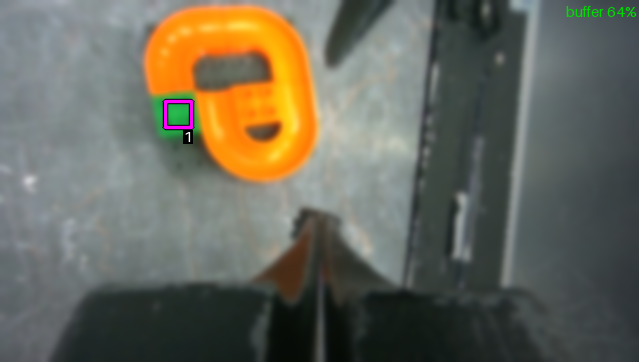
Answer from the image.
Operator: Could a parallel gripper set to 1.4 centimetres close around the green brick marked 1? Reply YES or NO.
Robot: NO
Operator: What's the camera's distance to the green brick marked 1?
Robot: 25.0 centimetres
